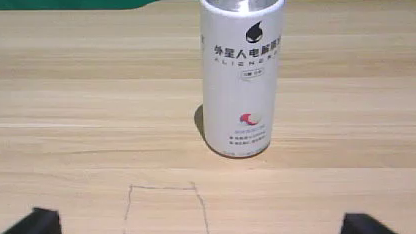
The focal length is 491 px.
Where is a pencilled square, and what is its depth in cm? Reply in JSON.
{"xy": [165, 221], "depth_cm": 40.8}
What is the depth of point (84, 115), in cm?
51.4
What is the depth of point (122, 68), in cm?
57.9
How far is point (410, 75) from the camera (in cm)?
55.3
